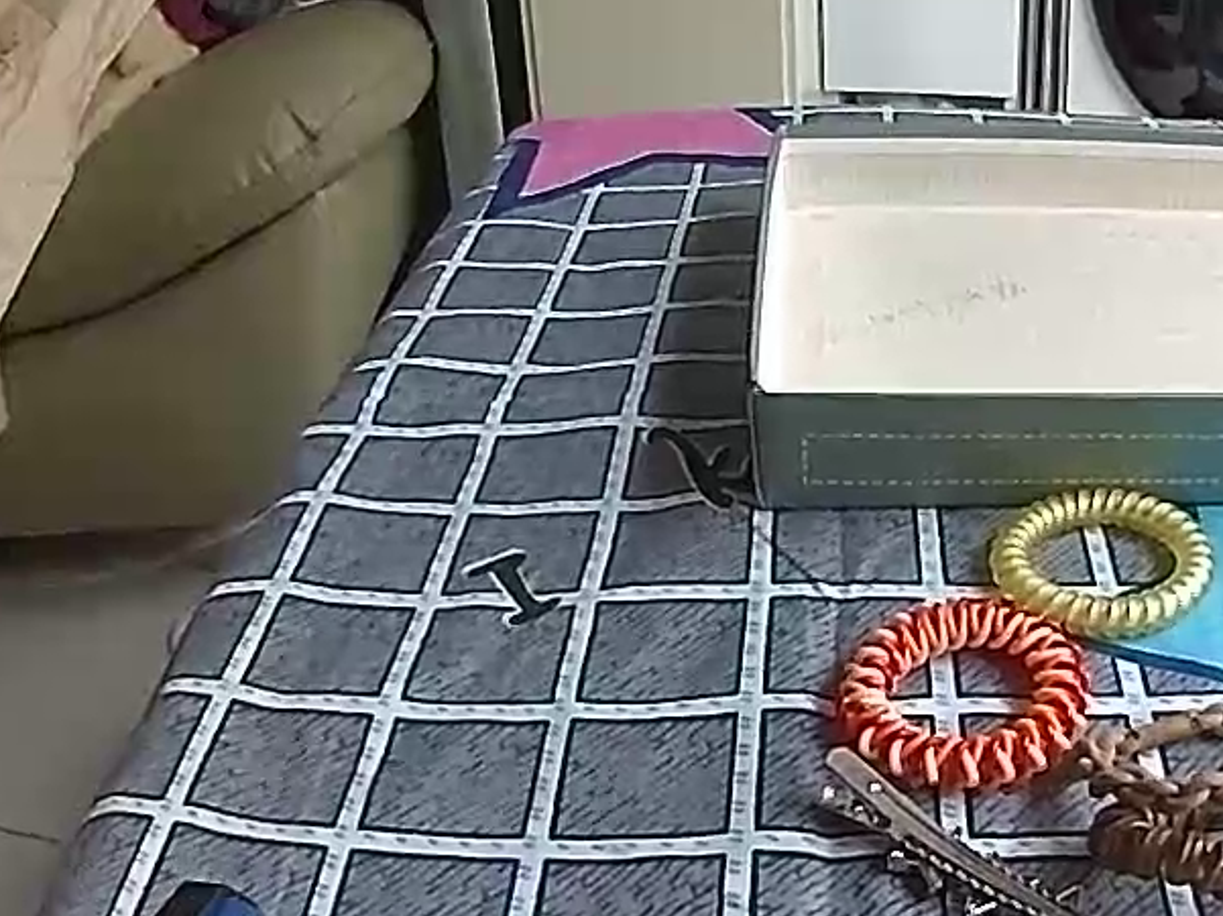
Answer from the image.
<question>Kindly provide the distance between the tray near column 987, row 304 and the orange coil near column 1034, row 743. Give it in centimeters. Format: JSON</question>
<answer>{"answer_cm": 20.8}</answer>
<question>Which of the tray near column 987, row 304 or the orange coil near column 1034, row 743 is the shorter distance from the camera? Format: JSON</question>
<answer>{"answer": "orange coil"}</answer>
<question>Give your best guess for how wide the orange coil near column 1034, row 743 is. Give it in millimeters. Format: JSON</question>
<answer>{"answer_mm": 55}</answer>
